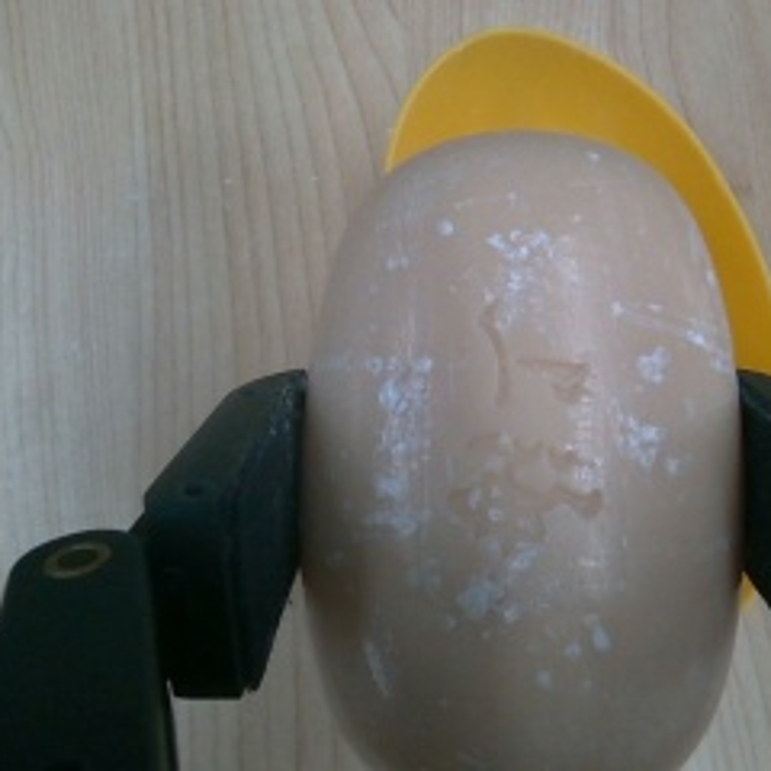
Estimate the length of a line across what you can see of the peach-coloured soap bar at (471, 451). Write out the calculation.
Actual size ≈ 4.8 cm
Edges: (306, 451), (737, 451)
Size in the image = 737 - 306 = 431 px
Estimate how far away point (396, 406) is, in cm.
7.2
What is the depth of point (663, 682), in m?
0.069
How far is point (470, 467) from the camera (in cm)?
6.9
